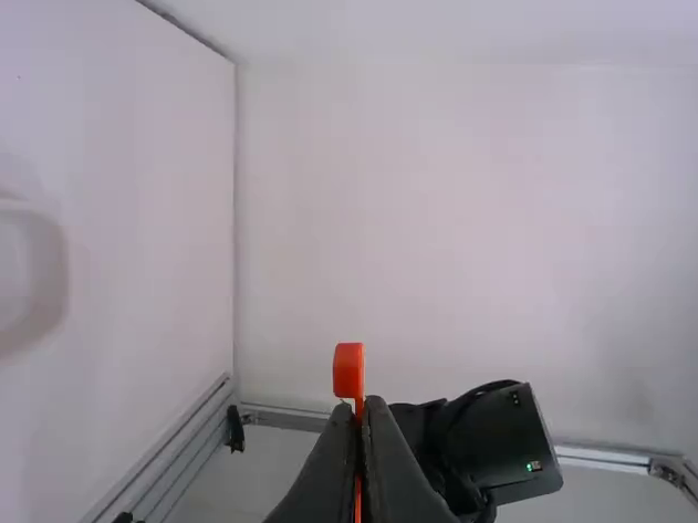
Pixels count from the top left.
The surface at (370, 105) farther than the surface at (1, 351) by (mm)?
Around 472mm, I think.
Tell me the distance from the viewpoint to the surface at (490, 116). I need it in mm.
About 860mm from the camera.
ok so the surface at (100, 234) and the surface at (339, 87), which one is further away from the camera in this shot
Looks like the surface at (339, 87).
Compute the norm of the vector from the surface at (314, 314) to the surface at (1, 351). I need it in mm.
Approximately 624mm.
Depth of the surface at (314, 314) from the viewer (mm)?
985mm or so.
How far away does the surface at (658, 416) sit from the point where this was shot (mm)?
About 906mm.
